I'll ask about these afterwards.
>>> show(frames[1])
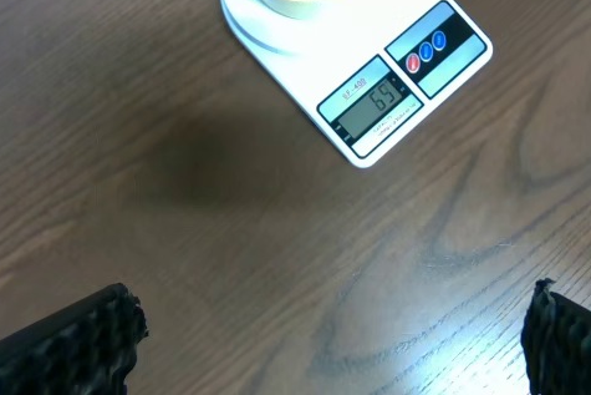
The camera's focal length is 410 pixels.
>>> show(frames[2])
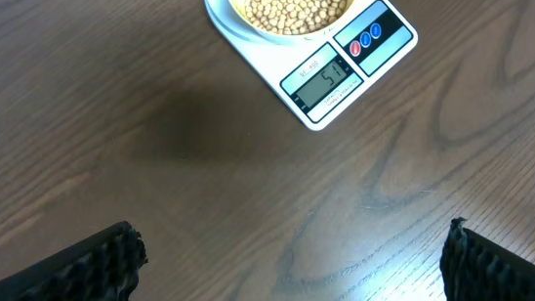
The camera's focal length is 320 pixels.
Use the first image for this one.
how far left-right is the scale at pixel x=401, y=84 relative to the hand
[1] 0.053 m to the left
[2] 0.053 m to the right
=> 2
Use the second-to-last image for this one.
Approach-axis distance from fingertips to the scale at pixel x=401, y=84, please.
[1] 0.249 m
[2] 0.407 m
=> 1
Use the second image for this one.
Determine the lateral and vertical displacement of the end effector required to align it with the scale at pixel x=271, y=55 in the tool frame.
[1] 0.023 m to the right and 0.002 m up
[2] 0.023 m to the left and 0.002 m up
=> 2
